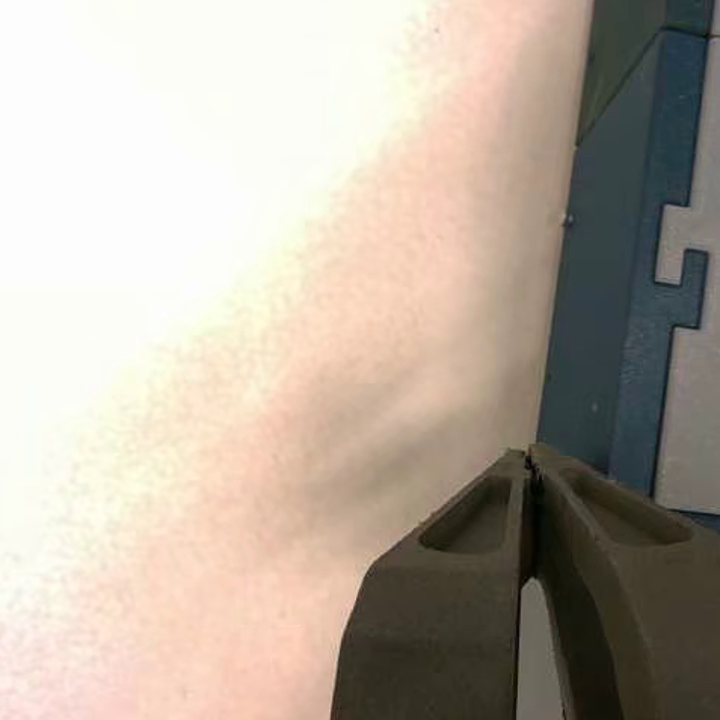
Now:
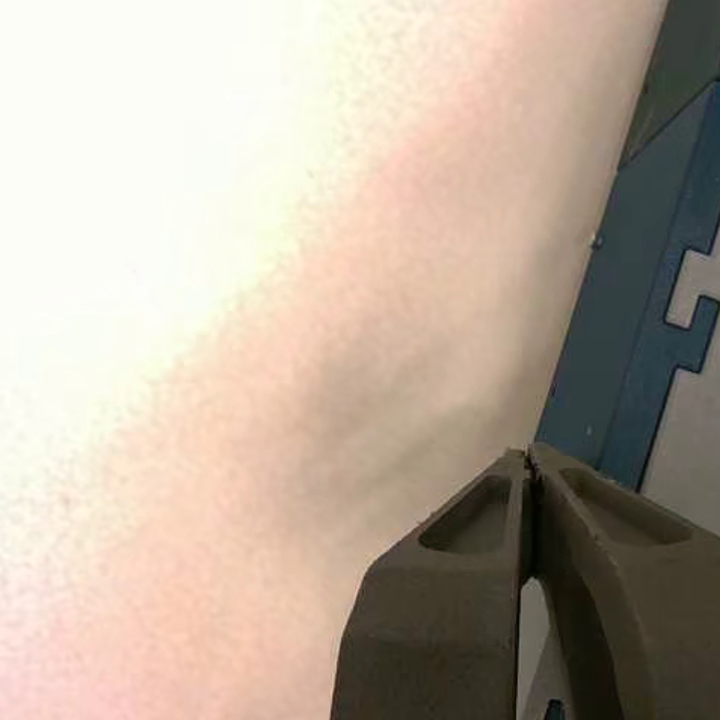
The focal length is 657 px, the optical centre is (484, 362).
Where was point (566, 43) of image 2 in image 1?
hidden
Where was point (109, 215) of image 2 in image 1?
[259, 412]
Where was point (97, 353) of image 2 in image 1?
[234, 552]
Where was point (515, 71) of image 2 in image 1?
hidden
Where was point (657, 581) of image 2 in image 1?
on the gripper
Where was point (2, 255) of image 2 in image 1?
[148, 446]
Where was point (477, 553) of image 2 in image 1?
on the gripper
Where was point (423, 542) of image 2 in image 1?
on the gripper
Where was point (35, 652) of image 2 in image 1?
out of view
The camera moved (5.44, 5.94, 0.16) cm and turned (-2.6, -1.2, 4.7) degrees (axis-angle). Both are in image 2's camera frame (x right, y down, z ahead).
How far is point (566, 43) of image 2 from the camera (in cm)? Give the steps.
Same point in image 1: hidden, so can't triangulate
Depth ≈ 22.1 cm
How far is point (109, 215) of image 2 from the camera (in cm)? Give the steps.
Same point in image 1: (259, 412)
Lens distortion: small
With the camera's turn undone = (259, 412) rotated by (2.6, 1.2, -4.7) degrees = (278, 399)
Disparity in y = 399 - 215 = 184 px
Pixels from centre = 399 - 362 = 37 px
Depth = (focal length * move down - pixels from centre * move ahead) / disparity = (657 * 5.94 - 37 * 0.16) / 184 = (3902.58 - 5.92) / 184 = 3896.66 / 184 = 21.2 cm
